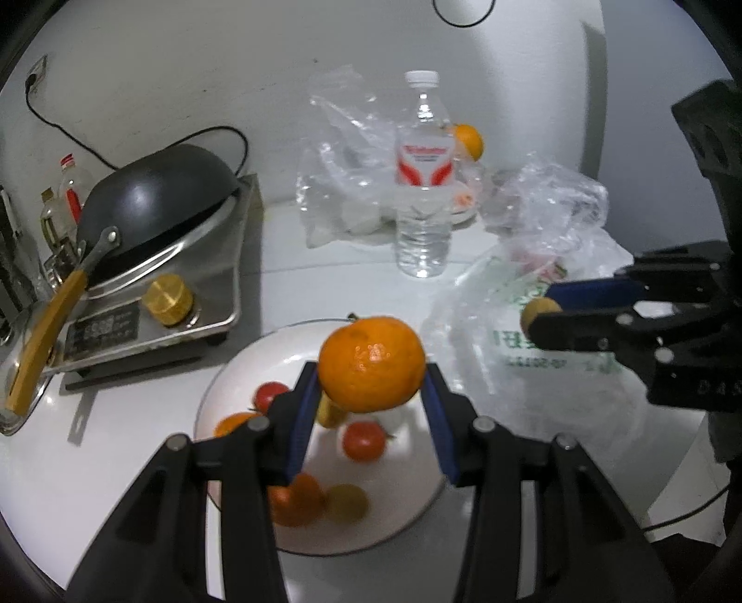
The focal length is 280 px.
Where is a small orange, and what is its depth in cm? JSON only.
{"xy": [372, 361], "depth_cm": 9.8}
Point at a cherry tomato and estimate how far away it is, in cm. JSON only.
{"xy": [259, 400], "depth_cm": 17.9}
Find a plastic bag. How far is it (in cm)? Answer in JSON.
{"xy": [539, 394], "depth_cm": 19.4}
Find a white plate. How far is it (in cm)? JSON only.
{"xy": [403, 482], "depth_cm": 14.9}
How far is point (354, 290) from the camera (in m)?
0.317
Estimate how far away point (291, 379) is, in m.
0.216
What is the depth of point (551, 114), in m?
0.561
